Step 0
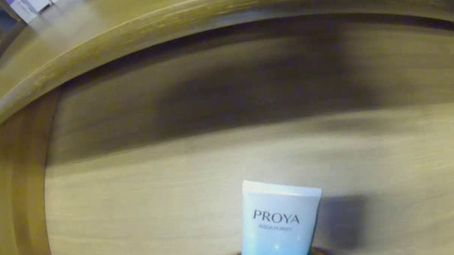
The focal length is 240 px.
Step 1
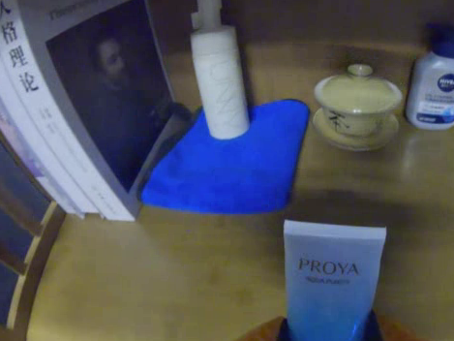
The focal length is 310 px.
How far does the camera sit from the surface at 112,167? Around 25.3 cm.
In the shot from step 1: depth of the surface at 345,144 Roughly 27.0 cm from the viewpoint.
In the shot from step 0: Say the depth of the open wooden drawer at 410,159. It's 12.7 cm away.
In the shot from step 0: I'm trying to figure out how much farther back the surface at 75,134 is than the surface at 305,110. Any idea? Around 5.1 cm deeper.
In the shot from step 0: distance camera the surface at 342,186 Looks like 13.3 cm.
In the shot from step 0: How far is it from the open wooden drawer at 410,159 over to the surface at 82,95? I'd say 31.8 cm.
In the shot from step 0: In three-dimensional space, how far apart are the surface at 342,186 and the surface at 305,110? Roughly 6.5 cm in a straight line.
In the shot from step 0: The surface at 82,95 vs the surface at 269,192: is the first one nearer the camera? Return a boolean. false
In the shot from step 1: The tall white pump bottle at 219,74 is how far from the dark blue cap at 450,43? Looks like 21.2 cm.
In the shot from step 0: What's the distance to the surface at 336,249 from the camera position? Looks like 11.8 cm.
